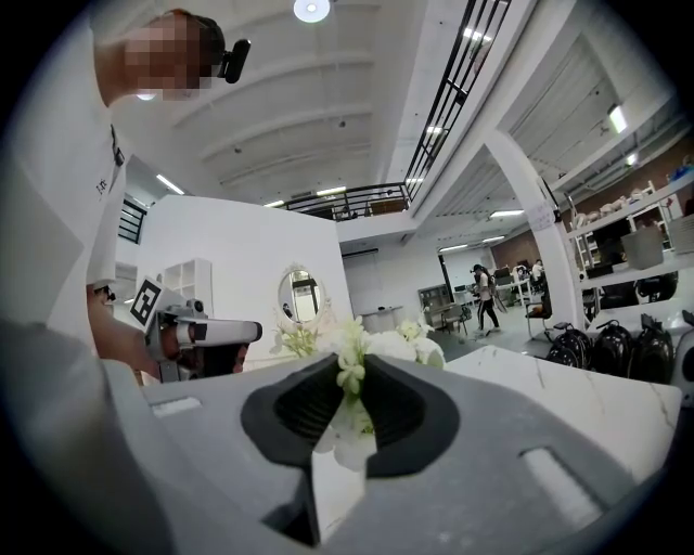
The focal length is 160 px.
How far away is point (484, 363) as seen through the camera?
0.476 metres

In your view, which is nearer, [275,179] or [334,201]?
[334,201]

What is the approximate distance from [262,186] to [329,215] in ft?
13.763

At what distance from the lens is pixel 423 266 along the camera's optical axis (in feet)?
15.265

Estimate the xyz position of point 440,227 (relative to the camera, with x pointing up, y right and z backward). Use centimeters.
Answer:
(133.1, 253.0, -415.0)

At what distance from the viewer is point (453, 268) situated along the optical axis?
5.988m

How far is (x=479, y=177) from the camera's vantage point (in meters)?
2.118

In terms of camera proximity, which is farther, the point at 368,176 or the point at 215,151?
the point at 368,176

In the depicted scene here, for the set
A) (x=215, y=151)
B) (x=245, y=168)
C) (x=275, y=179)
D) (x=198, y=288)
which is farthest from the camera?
(x=275, y=179)

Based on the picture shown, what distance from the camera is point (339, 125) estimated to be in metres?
3.663

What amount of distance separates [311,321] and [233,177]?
657.0cm

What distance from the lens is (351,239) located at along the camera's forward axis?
11.154ft

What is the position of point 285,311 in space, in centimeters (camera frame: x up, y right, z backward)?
(-41.4, -72.0, -175.2)

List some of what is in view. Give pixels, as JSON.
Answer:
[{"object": "white flowers", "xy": [374, 345]}]

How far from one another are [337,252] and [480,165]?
7.357ft

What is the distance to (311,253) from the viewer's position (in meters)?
1.871

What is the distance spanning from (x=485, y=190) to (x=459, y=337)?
3071mm

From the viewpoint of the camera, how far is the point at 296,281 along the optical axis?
1.812 meters
